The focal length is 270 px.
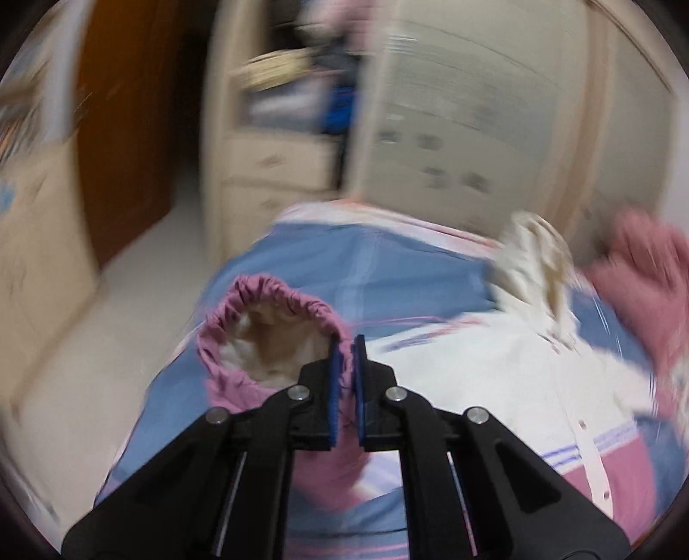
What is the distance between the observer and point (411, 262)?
58.4 centimetres

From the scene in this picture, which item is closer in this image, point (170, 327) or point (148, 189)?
point (170, 327)

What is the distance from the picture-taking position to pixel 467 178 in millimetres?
827

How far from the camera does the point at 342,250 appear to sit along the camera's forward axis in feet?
1.820

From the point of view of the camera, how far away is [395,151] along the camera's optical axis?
2.667 feet

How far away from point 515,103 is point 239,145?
1040 millimetres

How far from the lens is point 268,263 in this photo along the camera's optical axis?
1.565 ft

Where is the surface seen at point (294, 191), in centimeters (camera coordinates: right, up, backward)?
(-19.5, 31.6, -97.5)

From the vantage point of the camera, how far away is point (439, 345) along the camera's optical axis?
346mm

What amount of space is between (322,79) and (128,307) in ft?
4.398

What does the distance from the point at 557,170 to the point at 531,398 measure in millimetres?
926

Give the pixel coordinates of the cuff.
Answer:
[276, 302]

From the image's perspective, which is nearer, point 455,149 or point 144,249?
point 455,149

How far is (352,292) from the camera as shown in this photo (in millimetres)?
459

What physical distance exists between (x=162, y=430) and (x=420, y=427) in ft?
0.981

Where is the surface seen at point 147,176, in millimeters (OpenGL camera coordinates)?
(-1318, 648, -1315)

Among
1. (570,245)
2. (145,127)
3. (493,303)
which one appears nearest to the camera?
(493,303)

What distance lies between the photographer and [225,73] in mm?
680
